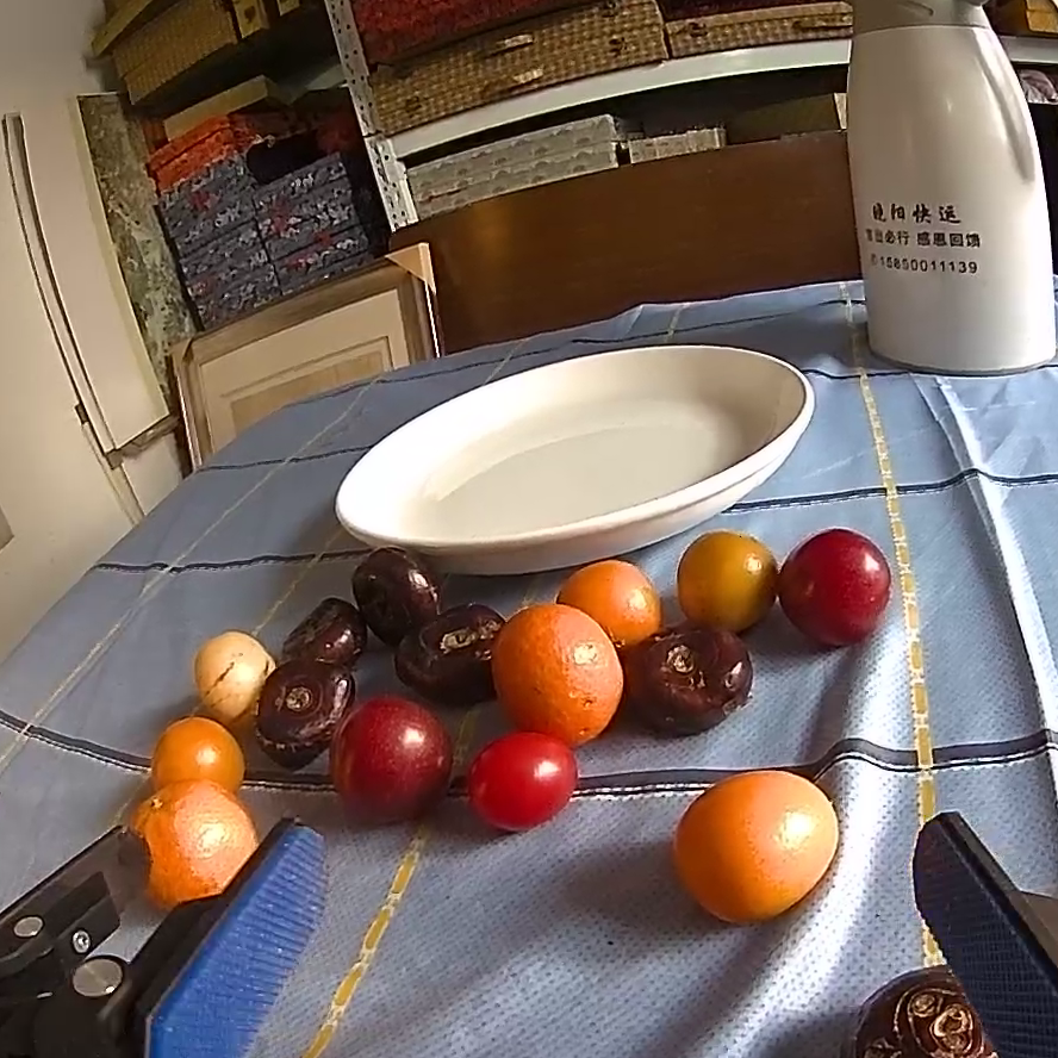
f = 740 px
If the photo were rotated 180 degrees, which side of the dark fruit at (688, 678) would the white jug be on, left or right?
Left
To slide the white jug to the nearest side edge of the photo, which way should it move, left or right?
Right
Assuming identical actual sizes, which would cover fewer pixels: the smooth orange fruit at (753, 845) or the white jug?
The white jug
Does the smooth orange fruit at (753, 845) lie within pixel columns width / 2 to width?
Yes
